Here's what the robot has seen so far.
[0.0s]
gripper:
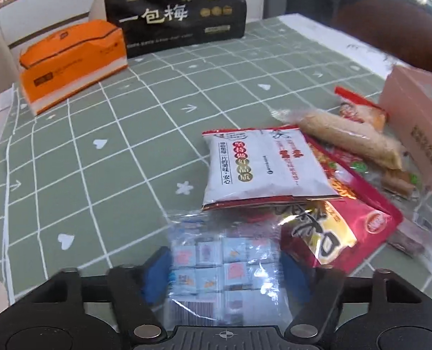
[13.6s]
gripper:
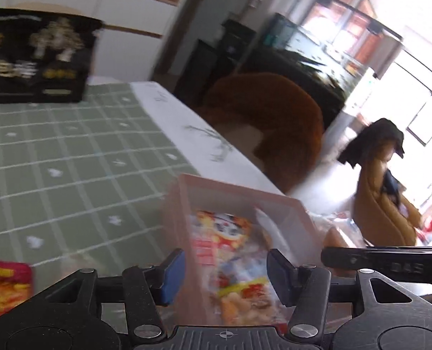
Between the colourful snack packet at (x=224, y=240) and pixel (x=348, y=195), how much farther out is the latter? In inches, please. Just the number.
100.0
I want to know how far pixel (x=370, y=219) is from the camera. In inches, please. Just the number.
63.9
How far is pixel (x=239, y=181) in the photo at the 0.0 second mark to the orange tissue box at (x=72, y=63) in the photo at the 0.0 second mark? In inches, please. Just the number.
11.0
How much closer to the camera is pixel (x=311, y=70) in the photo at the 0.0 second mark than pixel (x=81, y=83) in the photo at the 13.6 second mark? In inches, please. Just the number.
2.7
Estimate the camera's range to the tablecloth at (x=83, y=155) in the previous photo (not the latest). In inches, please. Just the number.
9.0
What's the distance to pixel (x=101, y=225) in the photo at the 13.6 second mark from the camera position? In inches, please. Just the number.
10.8
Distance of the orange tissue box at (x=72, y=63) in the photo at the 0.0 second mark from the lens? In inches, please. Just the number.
11.3
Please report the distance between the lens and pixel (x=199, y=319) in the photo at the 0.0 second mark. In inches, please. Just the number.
4.5
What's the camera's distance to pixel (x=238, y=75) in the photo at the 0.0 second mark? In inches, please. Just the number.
12.8
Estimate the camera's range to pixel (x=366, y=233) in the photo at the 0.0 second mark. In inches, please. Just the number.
6.0
